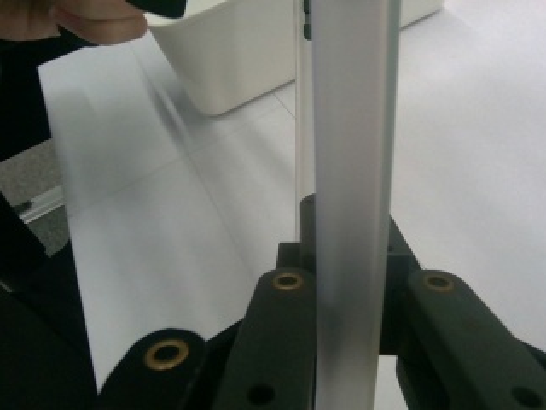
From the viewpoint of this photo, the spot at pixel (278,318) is 6 cm away.
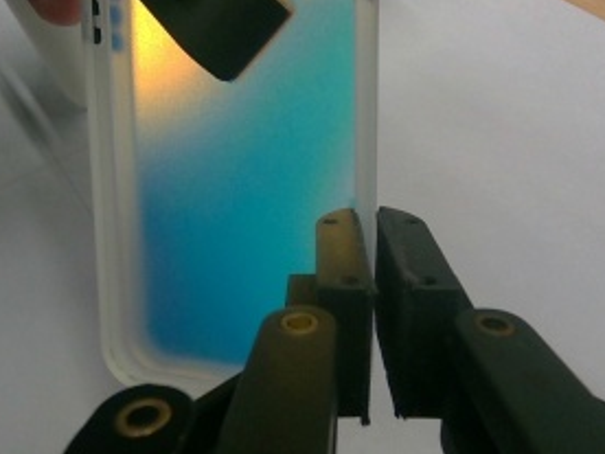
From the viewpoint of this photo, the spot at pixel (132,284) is 13 cm away.
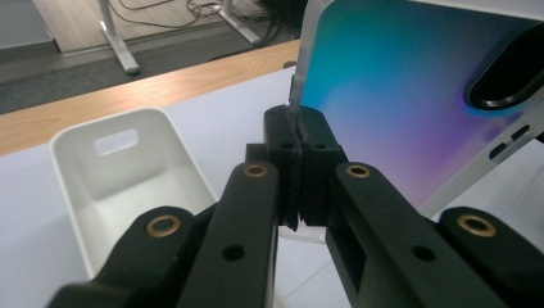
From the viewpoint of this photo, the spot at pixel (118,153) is 28 cm away.
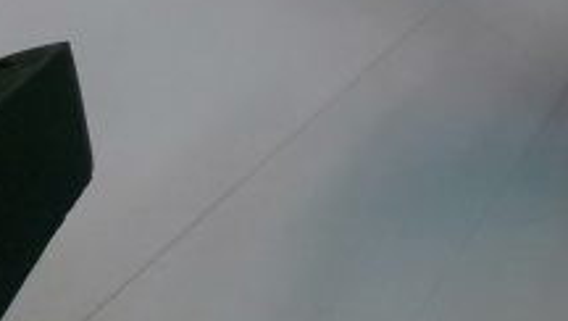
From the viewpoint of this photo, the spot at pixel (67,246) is 22 cm away.
